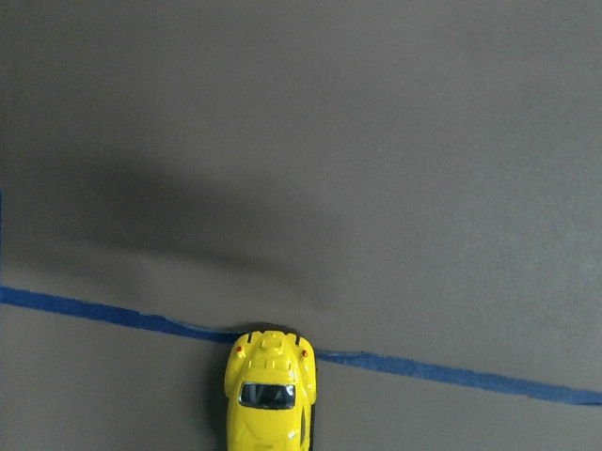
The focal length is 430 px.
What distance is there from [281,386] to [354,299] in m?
0.06

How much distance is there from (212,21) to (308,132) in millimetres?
68

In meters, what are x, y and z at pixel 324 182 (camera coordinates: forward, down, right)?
(0.216, -0.021, 0.011)

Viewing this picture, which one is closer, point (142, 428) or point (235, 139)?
point (235, 139)

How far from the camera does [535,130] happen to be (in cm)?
20.7

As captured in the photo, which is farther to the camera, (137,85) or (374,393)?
(374,393)

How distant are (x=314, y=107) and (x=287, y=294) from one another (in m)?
0.10

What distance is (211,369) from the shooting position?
238 millimetres

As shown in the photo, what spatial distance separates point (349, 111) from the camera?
0.21 meters

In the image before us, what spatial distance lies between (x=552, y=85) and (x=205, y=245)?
185 millimetres

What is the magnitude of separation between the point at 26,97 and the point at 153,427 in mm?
189

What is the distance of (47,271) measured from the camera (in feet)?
0.76

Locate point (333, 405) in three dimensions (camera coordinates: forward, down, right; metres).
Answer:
(0.238, 0.099, 0.017)

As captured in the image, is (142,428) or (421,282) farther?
(142,428)

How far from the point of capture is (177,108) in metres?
0.21

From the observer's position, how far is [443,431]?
0.782 ft

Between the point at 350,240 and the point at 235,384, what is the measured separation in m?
0.09

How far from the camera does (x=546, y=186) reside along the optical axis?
21.2cm

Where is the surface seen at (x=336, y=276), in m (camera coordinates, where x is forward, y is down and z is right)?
(0.225, 0.027, 0.018)

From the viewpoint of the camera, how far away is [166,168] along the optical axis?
21.8cm

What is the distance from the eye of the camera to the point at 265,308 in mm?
230
